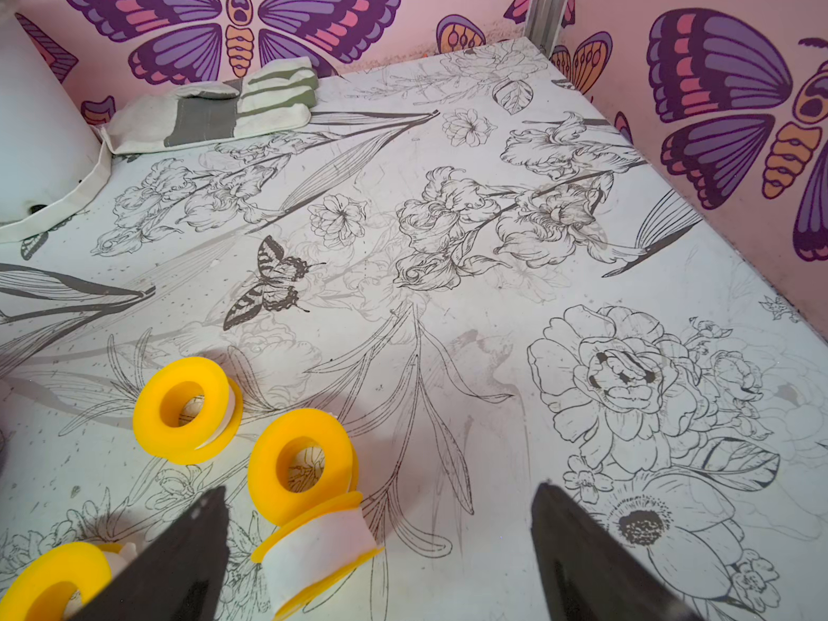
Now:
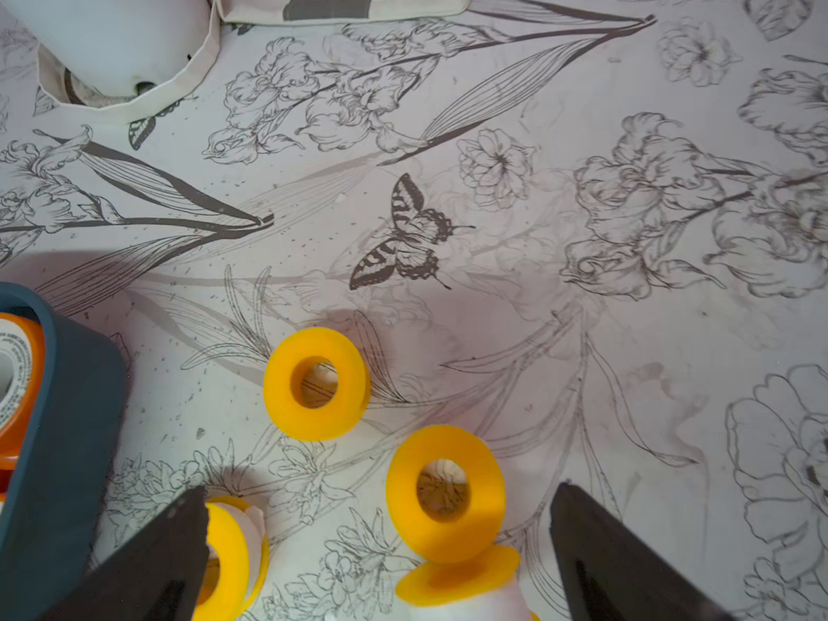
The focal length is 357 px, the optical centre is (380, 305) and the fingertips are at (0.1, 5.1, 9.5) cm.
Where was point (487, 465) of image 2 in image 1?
[335, 431]
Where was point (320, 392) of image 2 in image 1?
[193, 418]
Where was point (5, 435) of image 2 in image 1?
out of view
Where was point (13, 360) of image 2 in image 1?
out of view
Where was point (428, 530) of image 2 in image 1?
[287, 502]
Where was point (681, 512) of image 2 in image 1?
[507, 437]
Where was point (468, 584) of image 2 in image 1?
[304, 515]
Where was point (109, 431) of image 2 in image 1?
out of view
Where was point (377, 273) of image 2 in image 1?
[247, 312]
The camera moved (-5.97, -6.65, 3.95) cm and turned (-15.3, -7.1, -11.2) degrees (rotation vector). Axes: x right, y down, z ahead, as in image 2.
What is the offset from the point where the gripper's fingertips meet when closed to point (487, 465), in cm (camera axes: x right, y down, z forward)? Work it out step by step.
Same point in image 1: (335, 431)
Lens distortion: small
Corrected for the turn = (335, 431) rotated by (15.3, 7.1, 11.2) degrees = (368, 324)
Disparity in y = 324 - 465 = -141 px
Pixels from centre = 324 - 305 = 19 px
Depth = (focal length * move down - pixels from centre * move ahead) / disparity = (357 * (-6.65) - 19 * 3.95) / (-141) = (-2374.05 - 75.05) / (-141) = -2449.1 / (-141) = 17.4 cm
Right of the camera ≈ 5.2 cm
Down from the camera ≈ 7.2 cm
From the fingertips = (right, down, depth) - fingertips = (5.2, 7.2, 17.4) - (0.1, 5.1, 9.5) = (5.1, 2.1, 7.9) cm
Between the fingers? no
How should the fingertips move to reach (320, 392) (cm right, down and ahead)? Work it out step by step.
Same point in image 1: (193, 418)
Lens distortion: small
Corrected for the turn = (193, 418) rotated by (15.3, 7.1, 11.2) degrees = (244, 286)
Disparity in y = 286 - 392 = -106 px
Pixels from centre = 286 - 305 = -19 px
Depth = (focal length * move down - pixels from centre * move ahead) / disparity = (357 * (-6.65) - (-19) * 3.95) / (-106) = (-2374.05 - (-75.05)) / (-106) = -2299 / (-106) = 21.7 cm
Right of the camera ≈ -3.7 cm
Down from the camera ≈ 4.9 cm
From the fingertips = (right, down, depth) - fingertips = (-3.7, 4.9, 21.7) - (0.1, 5.1, 9.5) = (-3.8, -0.2, 12.2) cm
Between the fingers? no
